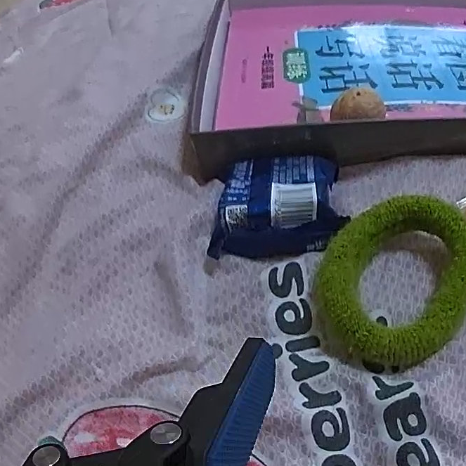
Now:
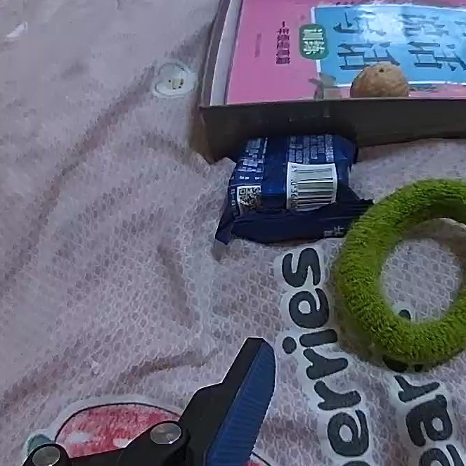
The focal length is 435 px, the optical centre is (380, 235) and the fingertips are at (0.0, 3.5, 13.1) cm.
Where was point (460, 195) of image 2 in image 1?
[431, 210]
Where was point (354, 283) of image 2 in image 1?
[332, 292]
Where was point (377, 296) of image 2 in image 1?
[354, 304]
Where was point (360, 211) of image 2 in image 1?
[339, 227]
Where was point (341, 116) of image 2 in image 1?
[322, 138]
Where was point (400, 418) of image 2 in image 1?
[378, 415]
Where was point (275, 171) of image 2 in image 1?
[260, 191]
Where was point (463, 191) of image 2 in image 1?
[433, 205]
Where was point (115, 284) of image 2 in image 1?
[116, 298]
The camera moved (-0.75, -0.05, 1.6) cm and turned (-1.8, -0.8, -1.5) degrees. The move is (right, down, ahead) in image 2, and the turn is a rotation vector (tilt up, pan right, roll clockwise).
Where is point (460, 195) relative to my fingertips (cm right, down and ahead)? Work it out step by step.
In image 1: (431, 210)
Lens distortion: small
Without the rotation = (431, 210) rotated by (1.8, 0.8, 1.5) degrees = (438, 198)
Shift in x = 438 − 460 = -22 px
Pixels from centre = 438 − 380 = 58 px
Depth = (focal length × move right − pixels from centre × move ahead) ÷ shift = (435 × (-0.75) − 58 × 1.6) ÷ (-22) = (-326.25 − 92.8) ÷ (-22) = -419.05 ÷ (-22) = 19.0 cm
Right of the camera = (x − centre x) × depth ÷ focal length = (460 − 380) × 19.0 ÷ 435 = 3.5 cm
Down from the camera = (y − centre y) × depth ÷ focal length = (195 − 235) × 19.0 ÷ 435 = -1.7 cm
From the fingertips = (right, down, depth) − fingertips = (3.5, -1.7, 19.0) − (0.0, 3.5, 13.1) = (3.5, -5.2, 5.9) cm
Would closing now pinch that exact spot? no
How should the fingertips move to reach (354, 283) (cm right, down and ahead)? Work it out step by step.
In image 1: (332, 292)
Lens distortion: small
Without the rotation = (332, 292) rotated by (1.8, 0.8, 1.5) degrees = (337, 277)
Shift in x = 337 − 354 = -17 px
Pixels from centre = 337 − 380 = -43 px
Depth = (focal length × move right − pixels from centre × move ahead) ÷ shift = (435 × (-0.75) − (-43) × 1.6) ÷ (-17) = (-326.25 − (-68.8)) ÷ (-17) = -257.45 ÷ (-17) = 15.1 cm
Right of the camera = (x − centre x) × depth ÷ focal length = (354 − 380) × 15.1 ÷ 435 = -0.9 cm
Down from the camera = (y − centre y) × depth ÷ focal length = (283 − 235) × 15.1 ÷ 435 = 1.7 cm
From the fingertips = (right, down, depth) − fingertips = (-0.9, 1.7, 15.1) − (0.0, 3.5, 13.1) = (-0.9, -1.8, 2.0) cm
Would closing now pinch that exact spot? no
